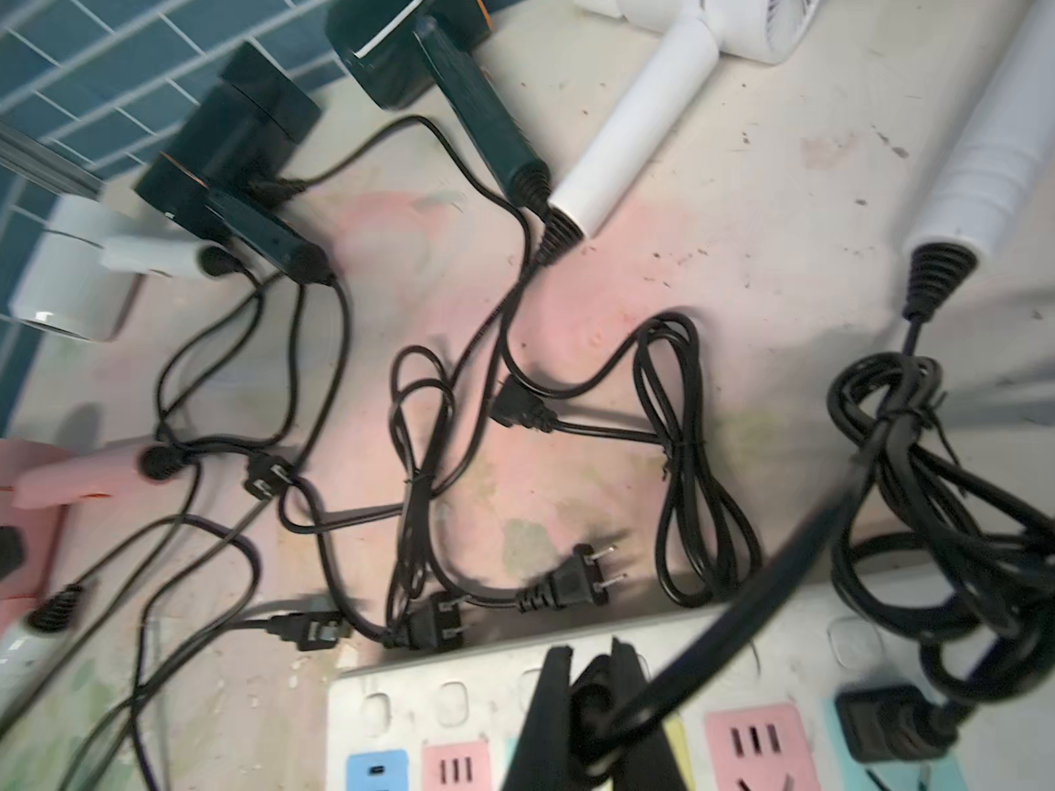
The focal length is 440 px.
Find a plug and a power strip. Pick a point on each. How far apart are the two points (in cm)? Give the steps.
Plug: pixel (316, 630), depth ≈ 25.4 cm
Power strip: pixel (426, 720), depth ≈ 20.2 cm
Difference across the image ≈ 8.2 cm
Depth difference = 25.4 - 20.2 = 5.2 cm
Straight-line distance = √(difference across the image² + depth difference²) = √(8.2² + 5.2²) = 9.7 cm
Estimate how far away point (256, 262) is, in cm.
40.8
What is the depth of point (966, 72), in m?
0.230
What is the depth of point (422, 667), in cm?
20.9
